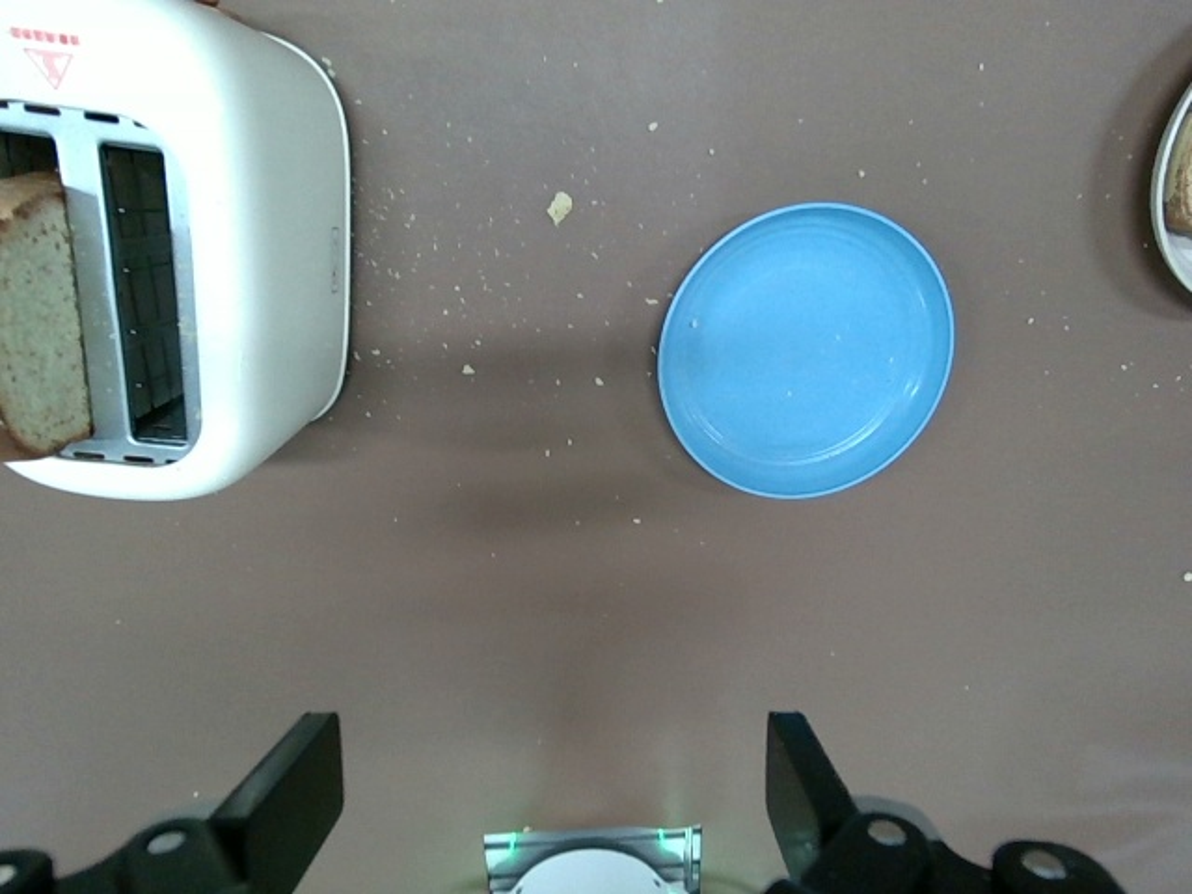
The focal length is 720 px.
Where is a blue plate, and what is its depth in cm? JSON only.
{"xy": [805, 354], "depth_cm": 49.4}
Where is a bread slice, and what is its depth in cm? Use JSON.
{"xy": [43, 367], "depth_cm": 29.2}
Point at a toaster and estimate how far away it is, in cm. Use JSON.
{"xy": [192, 131], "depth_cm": 28.6}
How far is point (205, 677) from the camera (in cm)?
56.3
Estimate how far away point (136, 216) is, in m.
0.318
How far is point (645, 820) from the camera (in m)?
0.641
